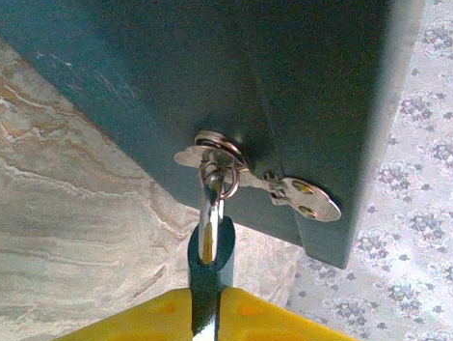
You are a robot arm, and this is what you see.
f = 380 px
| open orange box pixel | open orange box not visible |
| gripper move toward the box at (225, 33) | 0.2 centimeters right, 6.7 centimeters up, 2.1 centimeters back |
